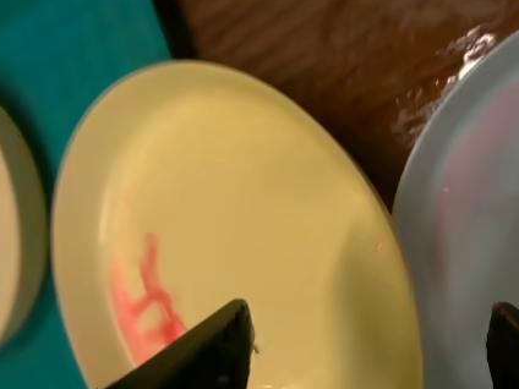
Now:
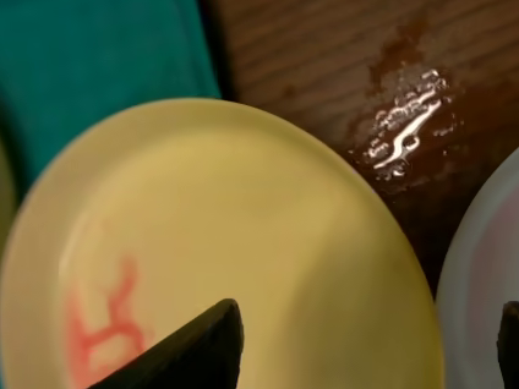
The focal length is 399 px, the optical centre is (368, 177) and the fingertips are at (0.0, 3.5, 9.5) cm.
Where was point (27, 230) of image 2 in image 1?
[64, 204]
